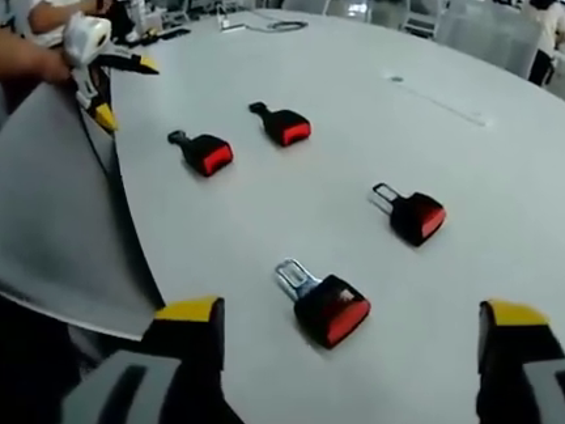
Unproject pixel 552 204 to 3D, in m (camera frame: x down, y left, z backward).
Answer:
(0.003, -0.395, -0.265)

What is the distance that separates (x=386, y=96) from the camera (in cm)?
49.6

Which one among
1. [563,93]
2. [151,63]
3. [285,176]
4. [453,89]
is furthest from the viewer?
[563,93]

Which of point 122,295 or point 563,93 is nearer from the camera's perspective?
point 122,295

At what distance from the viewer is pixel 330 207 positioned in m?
0.309

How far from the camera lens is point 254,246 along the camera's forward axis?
0.283 meters

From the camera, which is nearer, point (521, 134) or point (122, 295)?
point (122, 295)

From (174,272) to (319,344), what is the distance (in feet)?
0.516

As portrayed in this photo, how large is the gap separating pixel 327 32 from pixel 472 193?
3.134 ft

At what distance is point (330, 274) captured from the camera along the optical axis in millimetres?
253

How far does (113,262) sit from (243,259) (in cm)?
15.9

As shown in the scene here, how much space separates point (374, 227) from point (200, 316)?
0.238 m

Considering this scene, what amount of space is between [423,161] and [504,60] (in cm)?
84.0

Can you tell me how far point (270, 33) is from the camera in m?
0.951

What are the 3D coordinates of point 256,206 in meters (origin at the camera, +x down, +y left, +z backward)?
(-0.006, 0.030, -0.320)

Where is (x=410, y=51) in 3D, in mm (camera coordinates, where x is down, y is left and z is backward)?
(-541, -412, -747)

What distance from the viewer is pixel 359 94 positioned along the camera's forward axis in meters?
0.503

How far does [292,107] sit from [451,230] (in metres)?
0.342

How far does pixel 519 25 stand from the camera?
57.3 centimetres

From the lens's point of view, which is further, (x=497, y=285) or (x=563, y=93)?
(x=563, y=93)

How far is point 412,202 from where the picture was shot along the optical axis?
26.8cm

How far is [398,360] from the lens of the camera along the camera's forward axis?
0.623 ft

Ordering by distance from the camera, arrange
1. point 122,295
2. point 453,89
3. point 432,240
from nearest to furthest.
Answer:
point 122,295, point 432,240, point 453,89
